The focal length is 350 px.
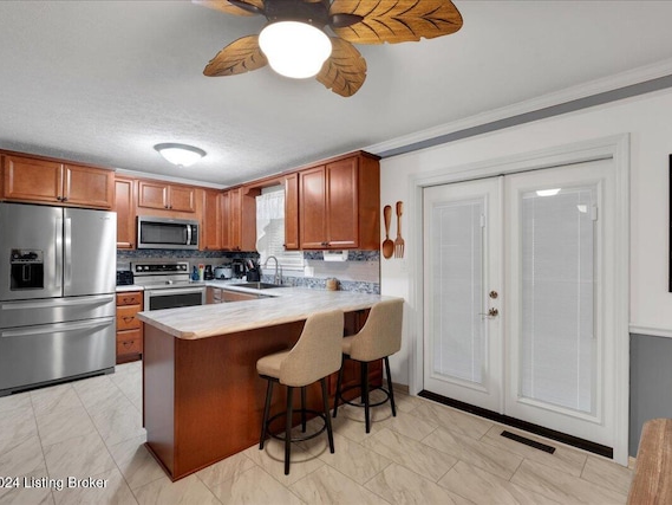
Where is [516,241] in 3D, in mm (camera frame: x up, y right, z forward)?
(83, 1412, 2681)

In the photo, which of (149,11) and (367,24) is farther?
(149,11)

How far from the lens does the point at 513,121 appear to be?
261cm

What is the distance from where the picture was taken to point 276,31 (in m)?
1.34

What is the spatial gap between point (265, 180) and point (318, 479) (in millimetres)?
3494

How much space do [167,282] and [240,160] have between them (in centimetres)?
218

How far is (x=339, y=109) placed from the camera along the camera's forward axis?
2.68 metres

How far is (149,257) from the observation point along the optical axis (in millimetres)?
5047

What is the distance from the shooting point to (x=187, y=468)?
2.14 meters

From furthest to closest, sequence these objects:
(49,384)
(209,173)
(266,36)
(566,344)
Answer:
1. (209,173)
2. (49,384)
3. (566,344)
4. (266,36)

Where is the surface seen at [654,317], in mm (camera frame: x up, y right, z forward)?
(-388, 1908, 2014)

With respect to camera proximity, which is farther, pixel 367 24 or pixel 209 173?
pixel 209 173

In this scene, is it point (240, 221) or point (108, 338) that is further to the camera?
point (240, 221)

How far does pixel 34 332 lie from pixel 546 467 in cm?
447

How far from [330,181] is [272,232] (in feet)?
5.33

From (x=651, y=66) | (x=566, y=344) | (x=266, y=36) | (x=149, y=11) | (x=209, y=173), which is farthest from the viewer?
(x=209, y=173)

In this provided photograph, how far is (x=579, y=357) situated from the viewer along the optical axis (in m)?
2.40

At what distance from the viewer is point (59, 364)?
368cm

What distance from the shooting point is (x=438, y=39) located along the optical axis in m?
1.77

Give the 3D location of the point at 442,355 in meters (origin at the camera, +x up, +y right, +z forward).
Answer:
(-0.94, 0.98, 3.19)

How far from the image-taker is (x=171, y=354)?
6.98ft

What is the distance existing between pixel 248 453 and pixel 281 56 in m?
2.33

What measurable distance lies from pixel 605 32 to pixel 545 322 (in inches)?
72.9
